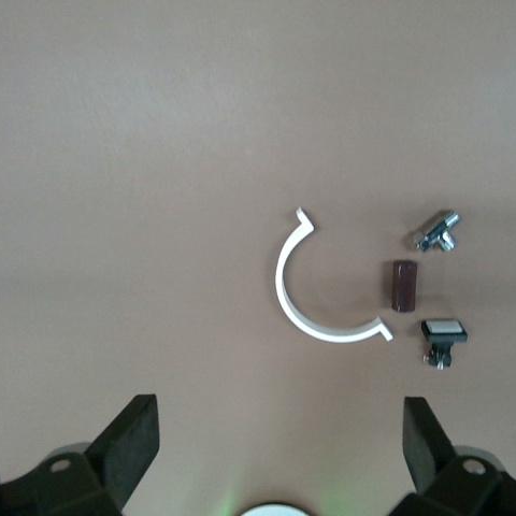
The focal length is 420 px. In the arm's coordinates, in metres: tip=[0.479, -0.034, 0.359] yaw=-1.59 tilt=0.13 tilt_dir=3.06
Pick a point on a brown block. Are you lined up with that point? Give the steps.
Brown block: at (402, 284)
Where the gripper would land: (300, 248)
Gap right in the image ≈ 0.125 m
Gap up in the image ≈ -0.045 m
Image right, in the arm's axes = (cos(yaw), sin(yaw)) = (cos(-1.59), sin(-1.59)) = (-0.019, -1.000)
Image up, in the arm's axes = (-sin(yaw), cos(yaw)) = (1.000, -0.019)
Move = gap right × image right + gap up × image up = 0.125 × (-0.019, -1.000) + (-0.045) × (1.000, -0.019) = (-0.047, -0.124) m
Goal = tip + move = (0.479, -0.034) + (-0.047, -0.124) = (0.432, -0.158) m
Distance to move = √((-0.047)² + (-0.124)²) = 0.133 m
Lined up (within 0.02 m)? 0.133 ≥ 0.02, so no
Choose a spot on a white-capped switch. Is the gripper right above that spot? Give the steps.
White-capped switch: at (443, 339)
Where the gripper would land: (300, 248)
Gap right in the image ≈ 0.176 m
Gap up in the image ≈ -0.115 m
Image right, in the arm's axes = (cos(yaw), sin(yaw)) = (cos(-1.59), sin(-1.59)) = (-0.019, -1.000)
Image up, in the arm's axes = (-sin(yaw), cos(yaw)) = (1.000, -0.019)
Move = gap right × image right + gap up × image up = 0.176 × (-0.019, -1.000) + (-0.115) × (1.000, -0.019) = (-0.118, -0.174) m
Goal = tip + move = (0.479, -0.034) + (-0.118, -0.174) = (0.361, -0.208) m
Distance to move = √((-0.118)² + (-0.174)²) = 0.210 m
Lined up (within 0.02 m)? 0.210 ≥ 0.02, so no
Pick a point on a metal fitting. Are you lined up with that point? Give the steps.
Metal fitting: at (438, 230)
Where the gripper would land: (300, 248)
Gap right in the image ≈ 0.166 m
Gap up in the image ≈ 0.020 m
Image right, in the arm's axes = (cos(yaw), sin(yaw)) = (cos(-1.59), sin(-1.59)) = (-0.019, -1.000)
Image up, in the arm's axes = (-sin(yaw), cos(yaw)) = (1.000, -0.019)
Move = gap right × image right + gap up × image up = 0.166 × (-0.019, -1.000) + 0.020 × (1.000, -0.019) = (0.017, -0.166) m
Goal = tip + move = (0.479, -0.034) + (0.017, -0.166) = (0.496, -0.200) m
Distance to move = √(0.017² + (-0.166)²) = 0.167 m
Lined up (within 0.02 m)? 0.167 ≥ 0.02, so no
